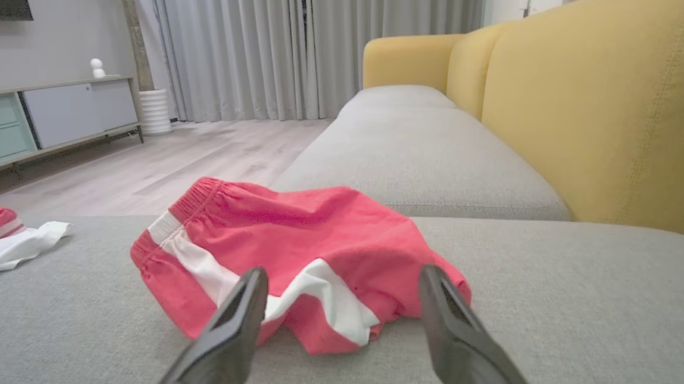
range to the white ribbed planter at (x=156, y=112) - 326 cm
farther object (the mustard-yellow backrest at (x=648, y=98) | the spot at (x=162, y=270)) - The mustard-yellow backrest at (x=648, y=98)
camera range to the spot at (x=94, y=178) - 214 cm
distance from camera to the spot at (x=459, y=196) - 64 cm
camera range to the spot at (x=402, y=21) - 354 cm
